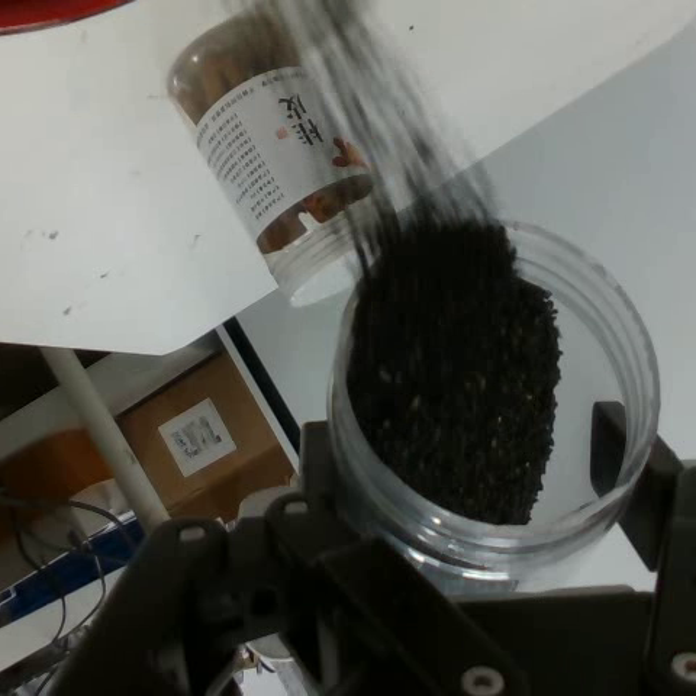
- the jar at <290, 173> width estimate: 0.057 m
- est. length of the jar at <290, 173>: 0.116 m
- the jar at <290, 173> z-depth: 0.374 m
